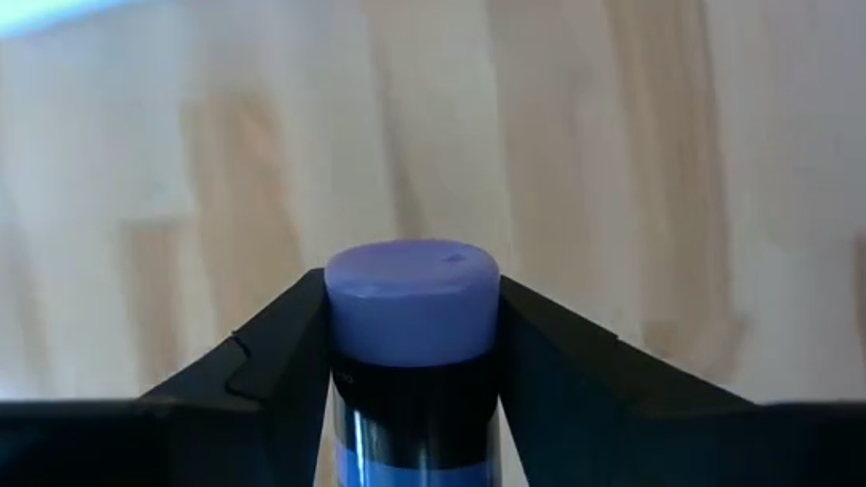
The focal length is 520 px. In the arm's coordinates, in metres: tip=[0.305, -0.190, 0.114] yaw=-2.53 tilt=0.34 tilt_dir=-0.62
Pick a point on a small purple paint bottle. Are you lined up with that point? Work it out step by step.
Small purple paint bottle: at (412, 287)
Where the gripper would land: (409, 293)
Error right in the picture ≈ 0.000 m
Error up in the picture ≈ 0.006 m
Picture right, in the arm's axes = (cos(yaw), sin(yaw)) = (cos(-2.53), sin(-2.53)) = (-0.819, -0.574)
Picture up, in the arm's axes = (-sin(yaw), cos(yaw)) = (0.574, -0.819)
Move = error right × picture right + error up × picture up = 0.000 × (-0.819, -0.574) + 0.006 × (0.574, -0.819) = (0.003, -0.005) m
Goal = tip + move = (0.305, -0.190) + (0.003, -0.005) = (0.308, -0.195) m
Length of the move = √(0.003² + (-0.005)²) = 0.006 m
Lined up (within 0.02 m)? 0.006 < 0.02, so yes
